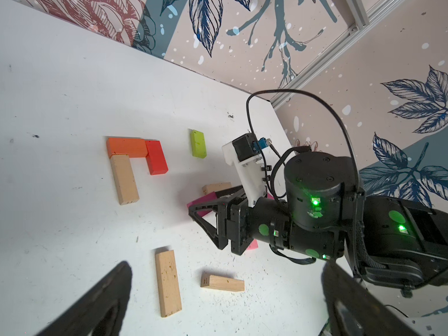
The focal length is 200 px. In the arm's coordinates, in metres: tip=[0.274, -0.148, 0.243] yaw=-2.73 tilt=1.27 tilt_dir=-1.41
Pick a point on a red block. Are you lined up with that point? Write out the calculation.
Red block: pixel (158, 167)
Going straight down, the gripper lands at: (104, 309)
Offset right in the image: about 0.012 m
Offset up in the image: about 0.195 m
Image right, in the arm's axes = (cos(yaw), sin(yaw)) = (cos(-2.73), sin(-2.73)) = (-0.916, -0.400)
Image up, in the arm's axes = (-sin(yaw), cos(yaw)) = (0.400, -0.916)
Move = offset right * image right + offset up * image up = 0.012 * (-0.916, -0.400) + 0.195 * (0.400, -0.916) = (0.067, -0.183) m
New position = tip + move = (0.274, -0.148) + (0.067, -0.183) = (0.341, -0.331) m
Distance to move = sqrt(0.067^2 + (-0.183)^2) = 0.195 m
Lined up (within 0.02 m)? 0.195 >= 0.02, so no
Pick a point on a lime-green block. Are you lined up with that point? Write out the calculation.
Lime-green block: pixel (196, 136)
Going straight down, the gripper lands at: (104, 309)
Offset right in the image: about 0.077 m
Offset up in the image: about 0.310 m
Image right, in the arm's axes = (cos(yaw), sin(yaw)) = (cos(-2.73), sin(-2.73)) = (-0.916, -0.400)
Image up, in the arm's axes = (-sin(yaw), cos(yaw)) = (0.400, -0.916)
Move = offset right * image right + offset up * image up = 0.077 * (-0.916, -0.400) + 0.310 * (0.400, -0.916) = (0.053, -0.315) m
New position = tip + move = (0.274, -0.148) + (0.053, -0.315) = (0.327, -0.463) m
Distance to move = sqrt(0.053^2 + (-0.315)^2) = 0.319 m
Lined up (within 0.02 m)? 0.319 >= 0.02, so no
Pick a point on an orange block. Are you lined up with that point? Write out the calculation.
Orange block: pixel (131, 146)
Going straight down, the gripper lands at: (104, 309)
Offset right in the image: about -0.041 m (as if seen from straight overhead; perspective puts the point's pixel right of the landing spot)
Offset up in the image: about 0.209 m
Image right, in the arm's axes = (cos(yaw), sin(yaw)) = (cos(-2.73), sin(-2.73)) = (-0.916, -0.400)
Image up, in the arm's axes = (-sin(yaw), cos(yaw)) = (0.400, -0.916)
Move = offset right * image right + offset up * image up = -0.041 * (-0.916, -0.400) + 0.209 * (0.400, -0.916) = (0.121, -0.175) m
New position = tip + move = (0.274, -0.148) + (0.121, -0.175) = (0.395, -0.323) m
Distance to move = sqrt(0.121^2 + (-0.175)^2) = 0.213 m
Lined up (within 0.02 m)? 0.213 >= 0.02, so no
